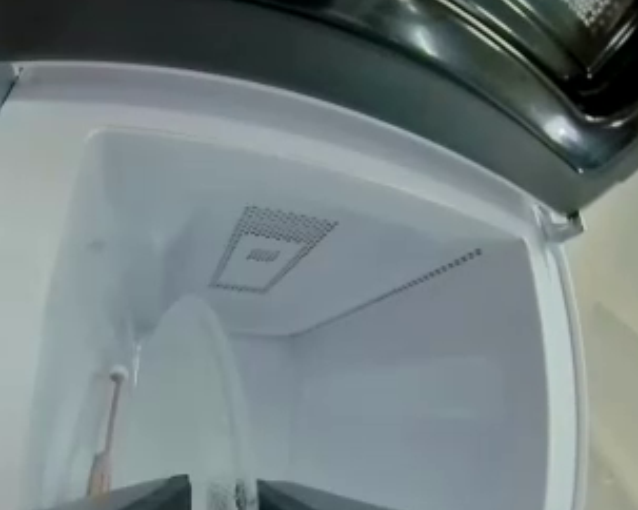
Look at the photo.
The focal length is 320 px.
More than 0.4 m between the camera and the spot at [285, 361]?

nope

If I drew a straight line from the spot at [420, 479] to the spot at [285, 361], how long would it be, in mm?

Around 196 mm.

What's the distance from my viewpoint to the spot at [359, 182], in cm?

11.0 cm or so.

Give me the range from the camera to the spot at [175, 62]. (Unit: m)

Roughly 0.076 m from the viewpoint.

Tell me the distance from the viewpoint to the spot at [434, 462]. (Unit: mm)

It's 151 mm away.

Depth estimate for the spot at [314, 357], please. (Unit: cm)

About 29.0 cm.

